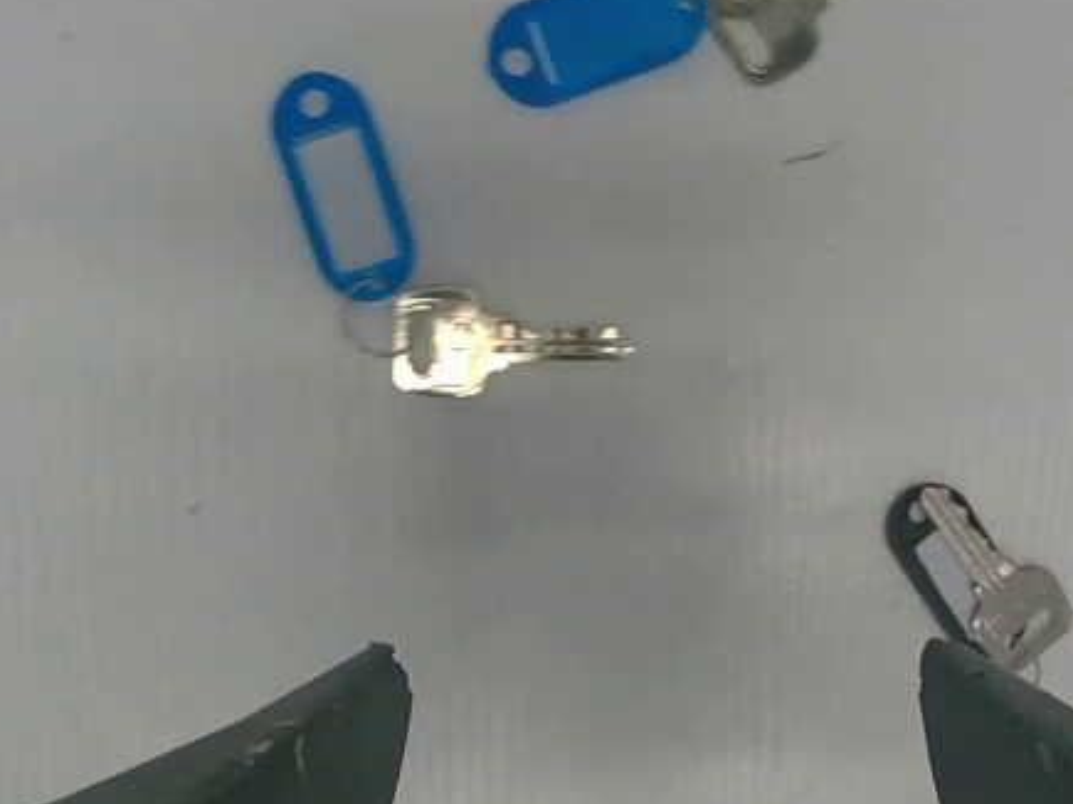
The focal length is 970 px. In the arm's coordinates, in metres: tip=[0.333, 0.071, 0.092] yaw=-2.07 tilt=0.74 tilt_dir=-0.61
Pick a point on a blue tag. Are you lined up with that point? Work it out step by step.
Blue tag: pixel (600, 30)
Where the gripper would land if lowered straight down: (635, 572)
Offset right in the image ≈ -0.007 m
Offset up in the image ≈ 0.119 m
Image right, in the arm's axes = (cos(yaw), sin(yaw)) = (cos(-2.07), sin(-2.07)) = (-0.479, -0.878)
Image up, in the arm's axes = (-sin(yaw), cos(yaw)) = (0.878, -0.479)
Move = offset right × image right + offset up × image up = -0.007 × (-0.479, -0.878) + 0.119 × (0.878, -0.479) = (0.108, -0.051) m
Goal = tip + move = (0.333, 0.071) + (0.108, -0.051) = (0.441, 0.020) m
Length of the move = √(0.108² + (-0.051)²) = 0.119 m
Lined up (within 0.02 m)? 0.119 ≥ 0.02, so no
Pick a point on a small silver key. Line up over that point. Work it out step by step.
Small silver key: pixel (1022, 615)
Where the gripper would land if lowered straight down: (635, 572)
Offset right in the image ≈ 0.096 m
Offset up in the image ≈ -0.013 m
Image right, in the arm's axes = (cos(yaw), sin(yaw)) = (cos(-2.07), sin(-2.07)) = (-0.479, -0.878)
Image up, in the arm's axes = (-sin(yaw), cos(yaw)) = (0.878, -0.479)
Move = offset right × image right + offset up × image up = 0.096 × (-0.479, -0.878) + (-0.013) × (0.878, -0.479) = (-0.057, -0.078) m
Goal = tip + move = (0.333, 0.071) + (-0.057, -0.078) = (0.276, -0.007) m
Length of the move = √((-0.057)² + (-0.078)²) = 0.097 m
Lined up already (within 0.02 m)? 0.097 ≥ 0.02, so no
